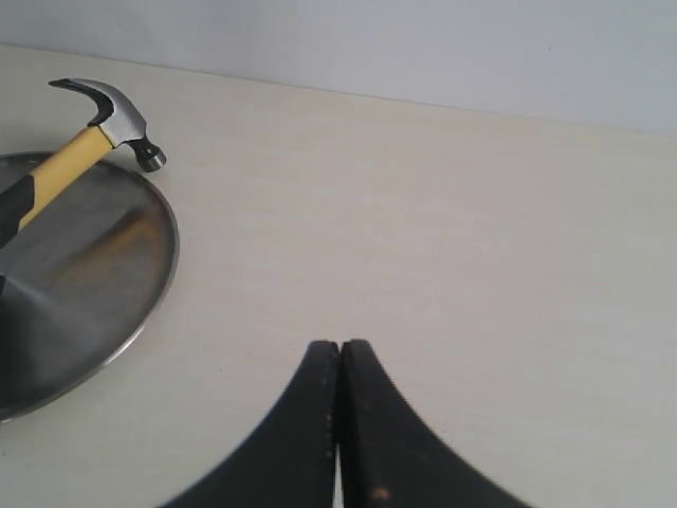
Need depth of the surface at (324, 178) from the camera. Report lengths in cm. Looks like 50.7 centimetres.
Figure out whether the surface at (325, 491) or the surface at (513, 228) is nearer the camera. The surface at (325, 491) is nearer the lens.
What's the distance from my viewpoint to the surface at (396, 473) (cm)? I'd estimate 6.8 centimetres.
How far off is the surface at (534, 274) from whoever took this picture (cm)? Roughly 44.1 centimetres.
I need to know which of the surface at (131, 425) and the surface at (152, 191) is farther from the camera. The surface at (152, 191) is further.
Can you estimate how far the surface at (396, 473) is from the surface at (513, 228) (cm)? I get 43.9 centimetres.
